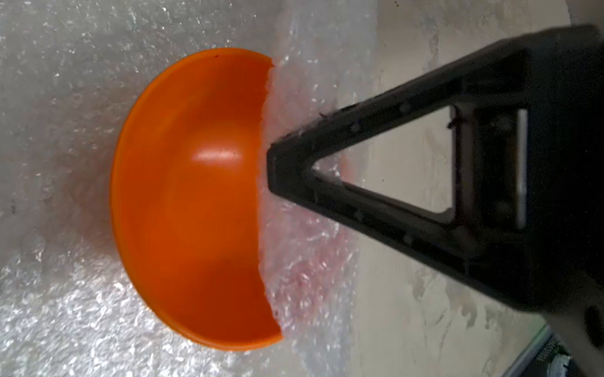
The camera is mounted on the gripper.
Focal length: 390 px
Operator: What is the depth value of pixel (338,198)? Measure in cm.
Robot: ~12.8 cm
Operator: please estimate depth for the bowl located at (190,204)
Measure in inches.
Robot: ~6.9 in
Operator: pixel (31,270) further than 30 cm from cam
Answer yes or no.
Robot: No
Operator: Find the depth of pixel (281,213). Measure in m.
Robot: ~0.145 m
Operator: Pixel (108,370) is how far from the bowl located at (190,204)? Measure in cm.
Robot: ~7.7 cm
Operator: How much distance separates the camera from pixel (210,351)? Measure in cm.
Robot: ~19.9 cm
